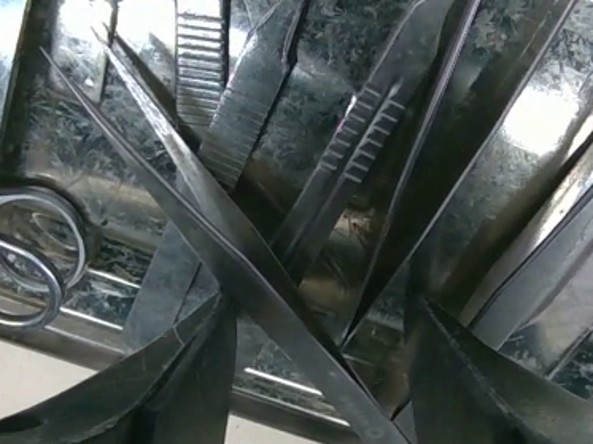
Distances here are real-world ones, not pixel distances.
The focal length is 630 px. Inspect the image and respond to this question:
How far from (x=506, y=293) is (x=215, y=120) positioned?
0.249 feet

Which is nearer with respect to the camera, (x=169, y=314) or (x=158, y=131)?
(x=158, y=131)

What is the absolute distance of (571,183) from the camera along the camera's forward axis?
0.125 metres

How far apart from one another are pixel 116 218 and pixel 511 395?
3.87 inches

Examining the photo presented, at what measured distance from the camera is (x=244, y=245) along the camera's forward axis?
0.441 ft

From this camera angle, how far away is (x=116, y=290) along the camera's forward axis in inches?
6.22

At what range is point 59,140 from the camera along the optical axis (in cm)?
13.7

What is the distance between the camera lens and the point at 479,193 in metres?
0.130

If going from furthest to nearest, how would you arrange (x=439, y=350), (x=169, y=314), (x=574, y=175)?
(x=169, y=314)
(x=574, y=175)
(x=439, y=350)

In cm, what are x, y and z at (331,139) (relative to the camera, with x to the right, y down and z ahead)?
(0.7, -1.7, 12.7)

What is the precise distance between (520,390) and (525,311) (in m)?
0.065

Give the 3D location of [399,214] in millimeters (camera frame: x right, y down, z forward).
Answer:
(22, -2, 135)

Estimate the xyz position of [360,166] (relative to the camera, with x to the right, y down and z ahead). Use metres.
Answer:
(0.013, -0.012, 0.130)

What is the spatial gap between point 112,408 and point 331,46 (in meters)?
0.074

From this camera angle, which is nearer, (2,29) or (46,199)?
(2,29)

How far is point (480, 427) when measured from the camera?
0.075 m

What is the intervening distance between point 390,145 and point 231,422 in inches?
3.99

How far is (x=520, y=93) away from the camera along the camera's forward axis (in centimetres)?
11.7

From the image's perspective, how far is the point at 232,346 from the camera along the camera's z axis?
0.467ft

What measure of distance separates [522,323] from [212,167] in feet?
0.266

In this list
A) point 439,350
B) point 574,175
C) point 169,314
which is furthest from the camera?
point 169,314

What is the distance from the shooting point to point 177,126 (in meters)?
0.131
